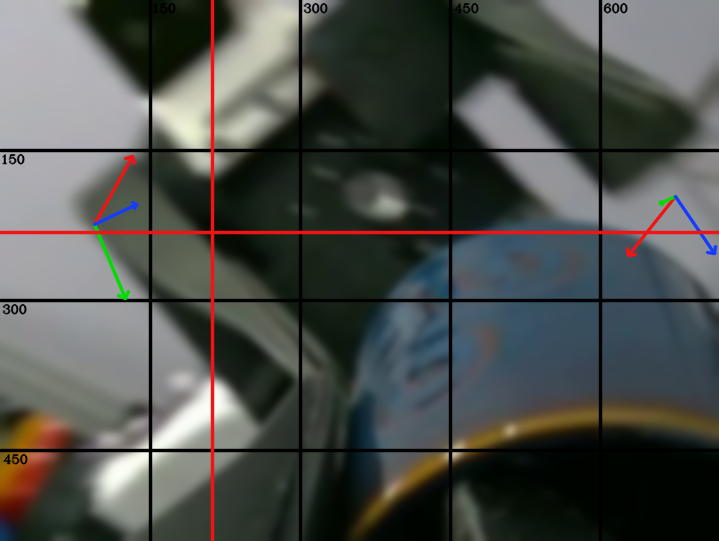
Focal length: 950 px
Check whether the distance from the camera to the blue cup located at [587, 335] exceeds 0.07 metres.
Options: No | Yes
Yes
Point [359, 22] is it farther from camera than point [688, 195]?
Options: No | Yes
No
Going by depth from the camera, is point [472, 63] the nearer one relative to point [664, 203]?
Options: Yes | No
Yes
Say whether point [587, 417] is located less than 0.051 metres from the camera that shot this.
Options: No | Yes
No
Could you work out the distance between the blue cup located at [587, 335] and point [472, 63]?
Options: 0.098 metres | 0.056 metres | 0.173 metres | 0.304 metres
0.173 metres
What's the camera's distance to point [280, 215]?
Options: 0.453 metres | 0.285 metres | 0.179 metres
0.285 metres
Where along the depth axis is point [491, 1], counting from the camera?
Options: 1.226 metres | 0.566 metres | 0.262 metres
0.262 metres
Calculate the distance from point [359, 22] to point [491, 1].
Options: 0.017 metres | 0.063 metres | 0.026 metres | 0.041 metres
0.041 metres
